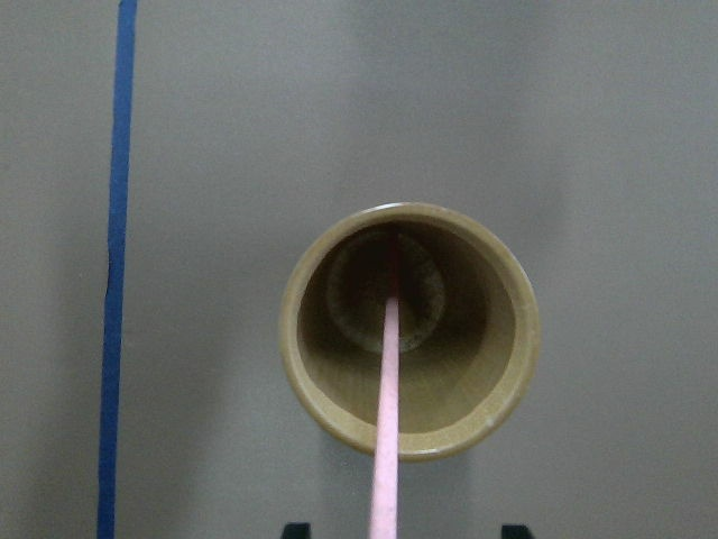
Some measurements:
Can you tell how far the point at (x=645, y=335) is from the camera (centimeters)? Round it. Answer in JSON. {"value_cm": 30}
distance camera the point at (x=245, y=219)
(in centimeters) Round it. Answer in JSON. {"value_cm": 29}
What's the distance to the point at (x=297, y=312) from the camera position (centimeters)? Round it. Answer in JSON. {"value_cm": 17}
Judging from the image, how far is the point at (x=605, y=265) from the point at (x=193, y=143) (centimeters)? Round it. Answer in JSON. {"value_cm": 24}
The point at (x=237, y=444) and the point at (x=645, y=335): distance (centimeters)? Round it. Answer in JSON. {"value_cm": 24}
